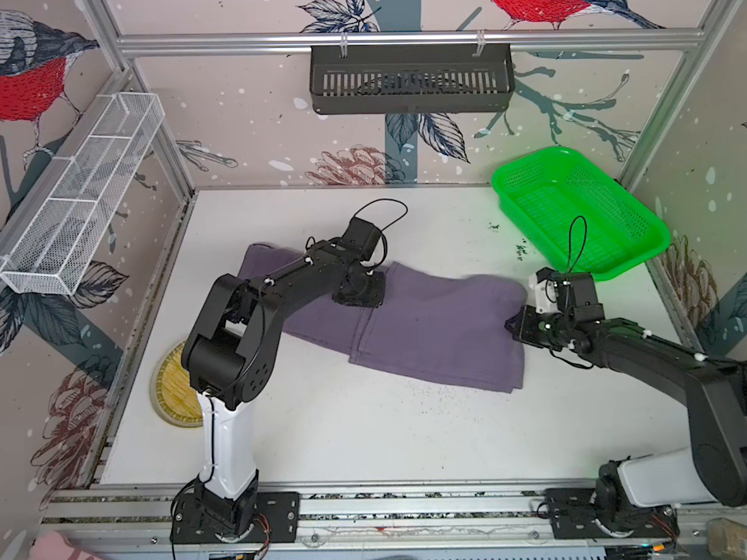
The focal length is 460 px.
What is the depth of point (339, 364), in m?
0.930
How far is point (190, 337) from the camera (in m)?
0.542
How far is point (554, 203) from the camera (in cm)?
120.1
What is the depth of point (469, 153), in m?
1.234
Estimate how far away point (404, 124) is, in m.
1.166
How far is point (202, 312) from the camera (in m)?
0.549
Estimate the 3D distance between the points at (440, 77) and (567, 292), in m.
0.607
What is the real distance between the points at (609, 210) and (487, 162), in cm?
32.3
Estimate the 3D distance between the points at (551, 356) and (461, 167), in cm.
60.4
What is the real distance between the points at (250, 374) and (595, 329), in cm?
48.4
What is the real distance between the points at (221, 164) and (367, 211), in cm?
60.2
